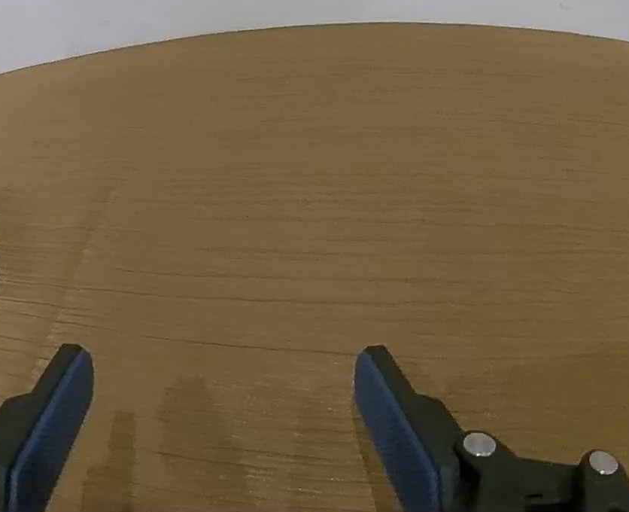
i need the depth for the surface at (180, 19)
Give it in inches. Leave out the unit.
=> 14.6
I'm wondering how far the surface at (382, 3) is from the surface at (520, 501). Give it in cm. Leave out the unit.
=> 39.6
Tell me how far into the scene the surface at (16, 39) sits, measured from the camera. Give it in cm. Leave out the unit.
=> 36.7
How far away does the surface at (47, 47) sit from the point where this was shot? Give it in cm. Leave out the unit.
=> 37.9
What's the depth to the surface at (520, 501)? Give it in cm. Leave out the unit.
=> 6.5
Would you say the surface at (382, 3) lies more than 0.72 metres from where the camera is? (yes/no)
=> No
